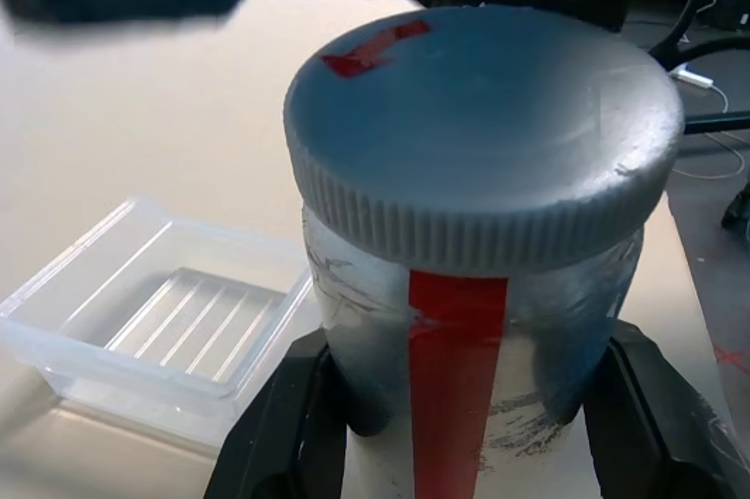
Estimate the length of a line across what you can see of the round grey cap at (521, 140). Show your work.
Physical size ≈ 4.7 cm
Opposite edges: (288, 140), (677, 140)
Size in the image = 677 − 288 = 389 px
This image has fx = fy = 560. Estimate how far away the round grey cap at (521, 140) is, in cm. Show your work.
Depth = focal length × physical size / size in the image = 560 × 4.7 / 389 = 6.8 cm
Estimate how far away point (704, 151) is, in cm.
185.7
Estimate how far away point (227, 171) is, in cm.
34.7
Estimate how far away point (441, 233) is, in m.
0.06
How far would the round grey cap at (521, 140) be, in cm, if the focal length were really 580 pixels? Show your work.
Depth = focal length × physical size / size in the image = 580 × 4.7 / 389 = 7.0 cm
